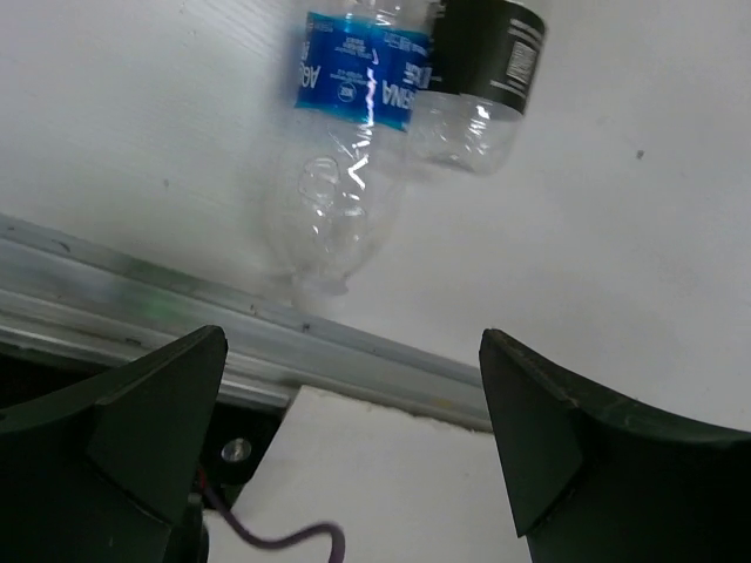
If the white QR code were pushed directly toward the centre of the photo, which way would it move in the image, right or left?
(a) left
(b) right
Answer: a
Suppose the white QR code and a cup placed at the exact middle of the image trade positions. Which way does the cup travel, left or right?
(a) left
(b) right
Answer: b
